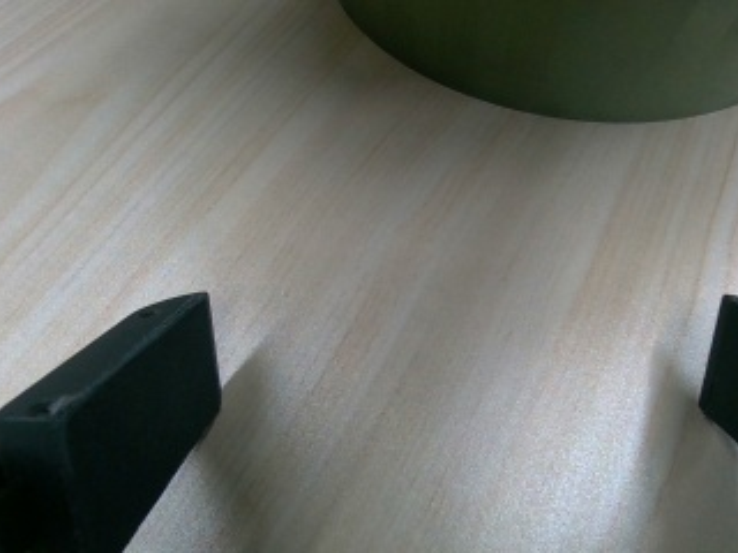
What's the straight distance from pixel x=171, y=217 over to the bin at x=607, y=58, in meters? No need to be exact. Somewhere around 0.11 meters.
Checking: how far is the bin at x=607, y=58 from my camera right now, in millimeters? Approximately 108 millimeters.
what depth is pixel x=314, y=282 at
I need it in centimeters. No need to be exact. It's roughly 11 centimeters from the lens.
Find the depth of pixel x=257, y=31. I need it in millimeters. 151 millimeters, roughly.
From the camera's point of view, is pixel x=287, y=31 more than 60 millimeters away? Yes.
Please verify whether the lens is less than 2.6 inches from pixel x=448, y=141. No.
